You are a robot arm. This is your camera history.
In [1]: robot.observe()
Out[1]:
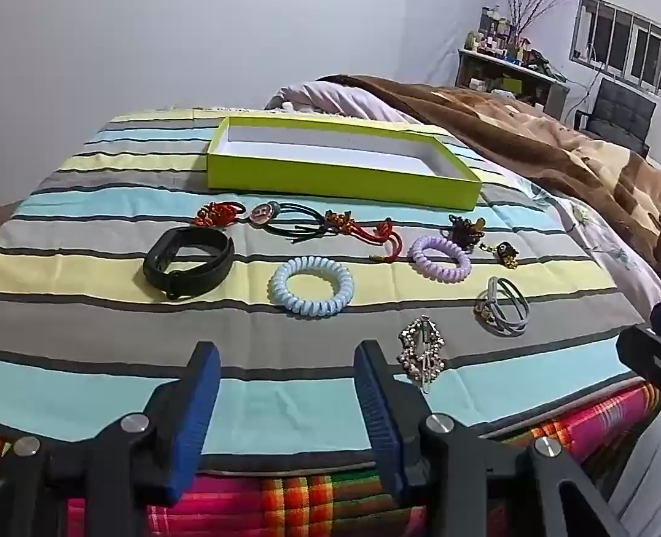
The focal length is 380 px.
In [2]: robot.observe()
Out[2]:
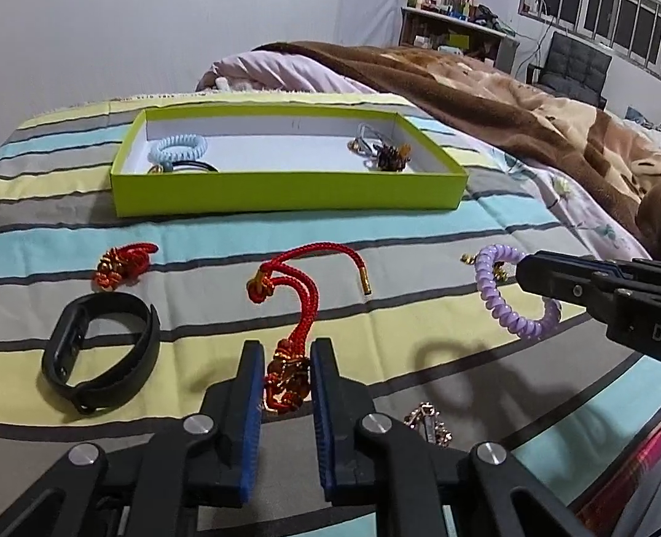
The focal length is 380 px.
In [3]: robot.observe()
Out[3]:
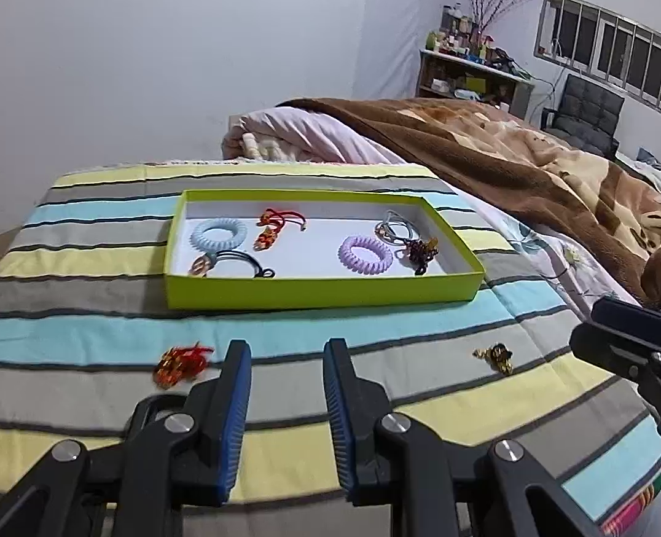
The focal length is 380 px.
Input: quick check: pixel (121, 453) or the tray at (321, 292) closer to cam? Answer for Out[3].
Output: Pixel (121, 453), it seems.
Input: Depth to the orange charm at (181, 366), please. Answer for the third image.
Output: Estimated at 22.4 centimeters.
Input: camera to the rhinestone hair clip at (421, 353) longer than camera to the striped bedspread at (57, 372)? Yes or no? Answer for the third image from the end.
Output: yes
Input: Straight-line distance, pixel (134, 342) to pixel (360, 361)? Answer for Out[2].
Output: The distance is about 11.2 centimeters.
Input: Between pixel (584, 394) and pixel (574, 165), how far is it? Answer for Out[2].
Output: Somewhere around 61.5 centimeters.
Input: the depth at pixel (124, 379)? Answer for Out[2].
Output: About 13.9 centimeters from the camera.
